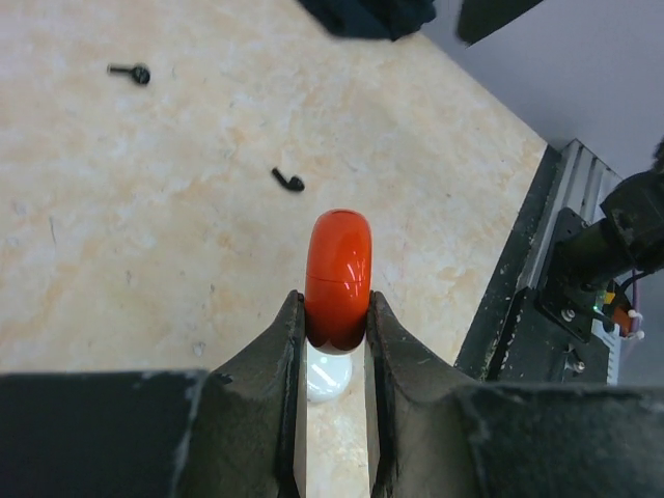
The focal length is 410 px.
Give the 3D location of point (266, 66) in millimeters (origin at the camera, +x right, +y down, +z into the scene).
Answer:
(-76, -195, 430)

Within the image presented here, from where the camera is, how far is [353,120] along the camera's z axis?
0.449 metres

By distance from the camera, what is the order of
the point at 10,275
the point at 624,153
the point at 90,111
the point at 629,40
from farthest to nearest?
the point at 624,153 > the point at 629,40 > the point at 90,111 > the point at 10,275

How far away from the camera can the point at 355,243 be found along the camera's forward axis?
125mm

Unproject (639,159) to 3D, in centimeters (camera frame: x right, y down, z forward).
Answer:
(49.3, -14.7, 65.3)

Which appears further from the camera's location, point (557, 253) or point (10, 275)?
point (557, 253)

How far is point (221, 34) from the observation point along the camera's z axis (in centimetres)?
42.5

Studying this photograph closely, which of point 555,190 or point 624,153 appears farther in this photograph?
point 624,153

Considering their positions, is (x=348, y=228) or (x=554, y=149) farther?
(x=554, y=149)

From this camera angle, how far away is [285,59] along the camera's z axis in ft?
1.481

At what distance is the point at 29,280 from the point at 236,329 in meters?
0.126

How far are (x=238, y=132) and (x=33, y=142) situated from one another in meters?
0.153

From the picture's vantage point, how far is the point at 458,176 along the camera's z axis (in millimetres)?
483

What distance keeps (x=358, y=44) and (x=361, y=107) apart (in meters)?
0.128

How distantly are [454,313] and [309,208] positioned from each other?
6.46 inches

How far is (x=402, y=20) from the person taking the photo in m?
0.555

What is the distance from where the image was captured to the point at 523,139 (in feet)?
1.994

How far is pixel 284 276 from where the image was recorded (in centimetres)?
31.5

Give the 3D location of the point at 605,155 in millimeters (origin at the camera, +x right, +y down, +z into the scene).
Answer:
(450, -159, 673)

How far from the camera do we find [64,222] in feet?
0.864

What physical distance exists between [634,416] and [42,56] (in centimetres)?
41.9

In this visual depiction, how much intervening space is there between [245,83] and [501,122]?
0.392m

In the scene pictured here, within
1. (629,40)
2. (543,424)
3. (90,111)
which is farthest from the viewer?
(629,40)
